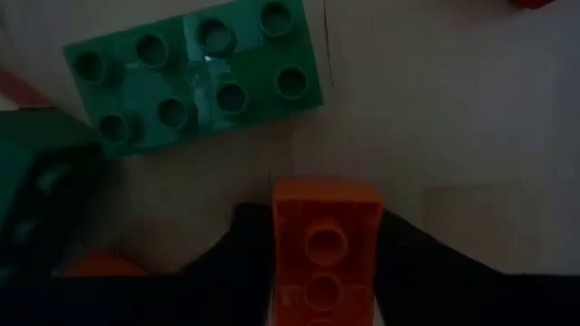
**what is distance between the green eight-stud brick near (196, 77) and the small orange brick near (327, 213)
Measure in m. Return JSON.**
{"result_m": 0.051}

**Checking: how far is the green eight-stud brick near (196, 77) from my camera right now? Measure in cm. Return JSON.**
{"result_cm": 7.7}

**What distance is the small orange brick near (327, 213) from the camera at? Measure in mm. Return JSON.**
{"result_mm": 82}

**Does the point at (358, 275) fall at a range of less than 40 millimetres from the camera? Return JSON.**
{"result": false}

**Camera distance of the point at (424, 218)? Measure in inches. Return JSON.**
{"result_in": 4.0}

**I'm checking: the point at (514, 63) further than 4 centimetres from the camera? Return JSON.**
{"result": true}

